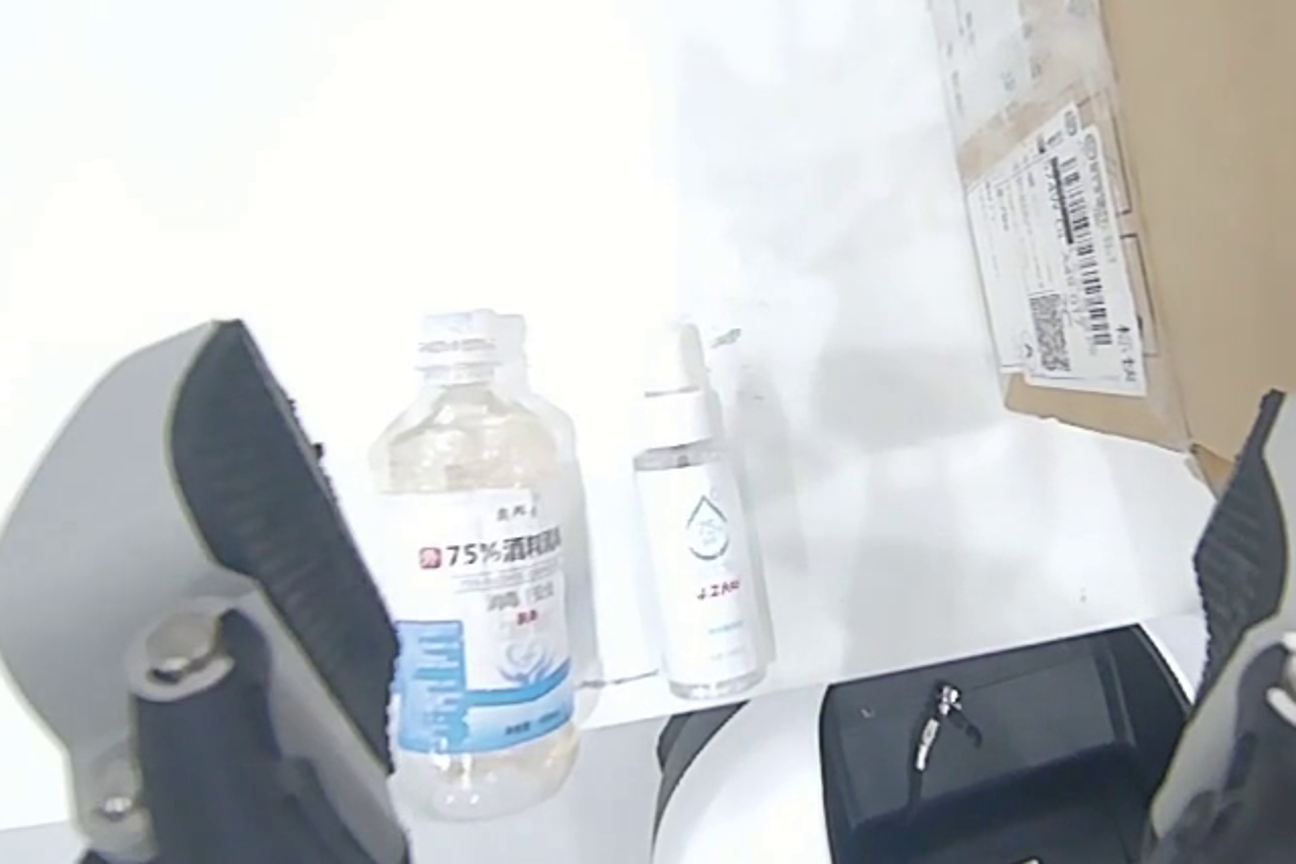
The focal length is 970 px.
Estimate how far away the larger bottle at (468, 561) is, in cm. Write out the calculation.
Real size ≈ 17.8 cm
Endpoints: (457, 316), (481, 818)
Apparent size = √((481 - 457)² + (818 - 316)²) = 503 px
Depth = focal length · real size / apparent size = 970 · 17.8 / 503 = 34.3 cm
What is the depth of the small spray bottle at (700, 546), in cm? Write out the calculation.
Real size ≈ 14.6 cm
Endpoints: (667, 324), (723, 697)
Apparent size = √((723 - 667)² + (697 - 324)²) = 377 px
Depth = focal length · real size / apparent size = 970 · 14.6 / 377 = 37.6 cm
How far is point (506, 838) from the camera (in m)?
0.974
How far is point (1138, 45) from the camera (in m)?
0.196
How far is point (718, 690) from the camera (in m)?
0.363
